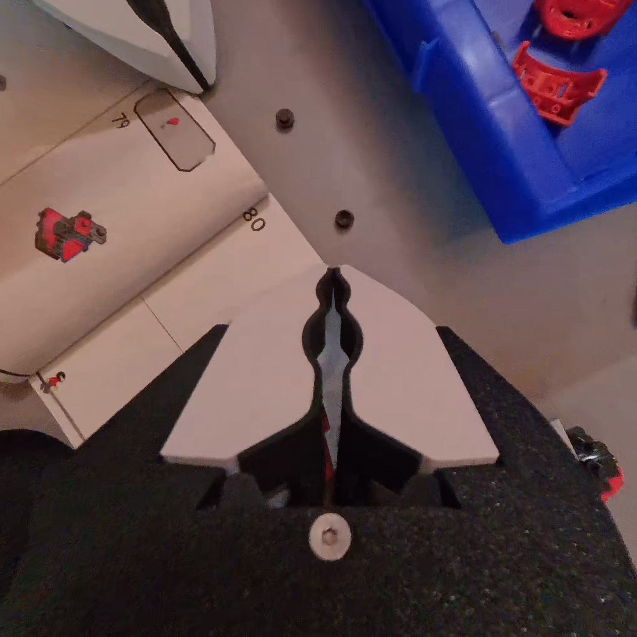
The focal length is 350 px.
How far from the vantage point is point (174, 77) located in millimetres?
138

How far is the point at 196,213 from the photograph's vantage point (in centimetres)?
13.5

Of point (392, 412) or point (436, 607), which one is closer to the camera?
point (436, 607)

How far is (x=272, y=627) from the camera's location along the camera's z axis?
4.5 centimetres

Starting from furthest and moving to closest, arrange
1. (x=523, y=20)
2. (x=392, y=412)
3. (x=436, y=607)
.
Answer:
(x=523, y=20) → (x=392, y=412) → (x=436, y=607)

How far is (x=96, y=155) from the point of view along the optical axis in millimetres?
142

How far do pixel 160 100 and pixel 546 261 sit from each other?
17.3 cm

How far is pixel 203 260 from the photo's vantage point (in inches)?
5.91

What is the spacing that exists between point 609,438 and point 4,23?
0.307 m

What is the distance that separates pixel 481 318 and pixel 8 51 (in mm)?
232

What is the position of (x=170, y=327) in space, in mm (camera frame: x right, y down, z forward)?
(-61, 2, 151)

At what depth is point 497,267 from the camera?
0.141 metres

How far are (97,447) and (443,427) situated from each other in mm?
65

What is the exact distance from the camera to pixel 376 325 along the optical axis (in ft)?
0.310

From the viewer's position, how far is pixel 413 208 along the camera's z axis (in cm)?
14.4

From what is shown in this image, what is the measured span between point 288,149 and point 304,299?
0.081m

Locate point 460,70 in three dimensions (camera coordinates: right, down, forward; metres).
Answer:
(0.040, -0.071, 0.093)

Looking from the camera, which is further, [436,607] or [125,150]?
[125,150]

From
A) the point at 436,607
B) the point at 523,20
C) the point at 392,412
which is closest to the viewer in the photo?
the point at 436,607

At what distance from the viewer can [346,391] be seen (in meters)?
0.078

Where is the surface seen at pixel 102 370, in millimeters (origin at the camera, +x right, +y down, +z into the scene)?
(-89, 20, 154)

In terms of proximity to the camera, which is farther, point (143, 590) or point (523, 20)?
point (523, 20)

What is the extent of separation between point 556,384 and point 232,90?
7.27 inches
